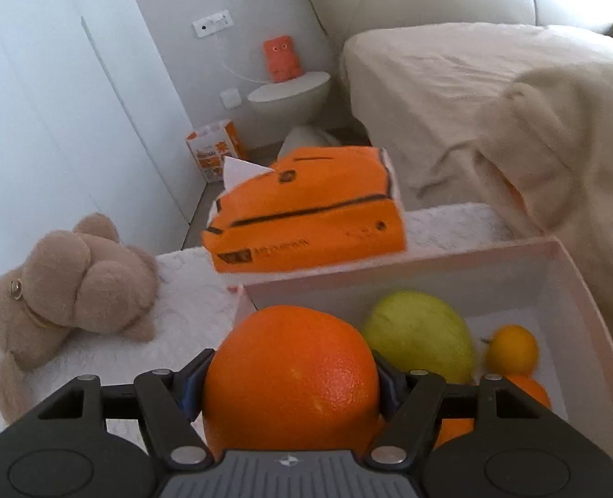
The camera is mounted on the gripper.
The spot at 136,169 lies at roughly 41.2 in from the camera.
Measured from the camera, the green-yellow fruit at 417,337 is 6.2 in away.
The camera is separated from the bed at 490,82 by 17.6 in.
Between the spot at 467,173 and the spot at 153,377, the one that comes first in depth is the spot at 153,377.
The camera sees the large orange at 290,378 at a depth of 3.5 in.
Measured from the camera, the white box at 399,273 is 7.2 in away.
In camera coordinates, the spot at 521,206 has a depth of 8.5 in.
